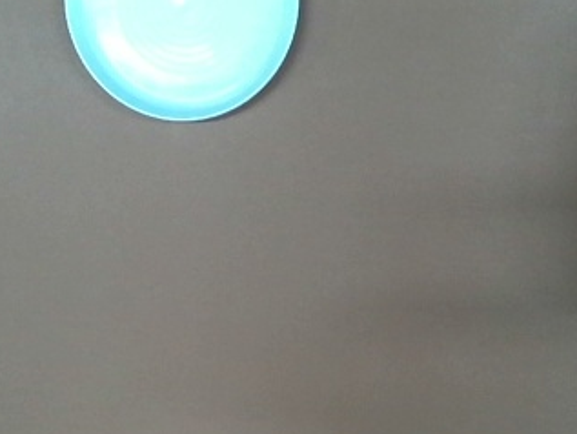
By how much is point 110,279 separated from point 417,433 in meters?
0.306

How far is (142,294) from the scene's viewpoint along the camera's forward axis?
615mm

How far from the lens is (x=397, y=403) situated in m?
0.622

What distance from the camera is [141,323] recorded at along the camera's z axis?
0.619 metres

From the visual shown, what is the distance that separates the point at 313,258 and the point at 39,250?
24.0cm

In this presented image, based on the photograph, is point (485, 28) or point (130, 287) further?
point (130, 287)

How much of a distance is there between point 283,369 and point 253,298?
0.229ft

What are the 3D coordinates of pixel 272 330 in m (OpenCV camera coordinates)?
(-0.015, 0.101, 0.616)

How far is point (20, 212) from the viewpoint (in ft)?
1.998

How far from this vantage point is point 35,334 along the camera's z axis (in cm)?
62.4

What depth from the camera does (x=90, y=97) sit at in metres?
0.593

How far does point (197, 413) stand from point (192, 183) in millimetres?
208

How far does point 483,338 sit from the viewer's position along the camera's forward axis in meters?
0.611

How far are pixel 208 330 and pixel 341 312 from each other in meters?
0.118

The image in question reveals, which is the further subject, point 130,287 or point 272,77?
point 130,287

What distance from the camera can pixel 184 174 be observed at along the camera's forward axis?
600 mm

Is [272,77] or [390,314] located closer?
[272,77]

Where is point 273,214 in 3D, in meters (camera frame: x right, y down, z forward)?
(-0.013, -0.001, 0.602)

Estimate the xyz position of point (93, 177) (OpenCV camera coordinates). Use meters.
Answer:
(-0.166, -0.033, 0.602)

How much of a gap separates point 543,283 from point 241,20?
334 millimetres

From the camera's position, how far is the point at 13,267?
61.6 cm
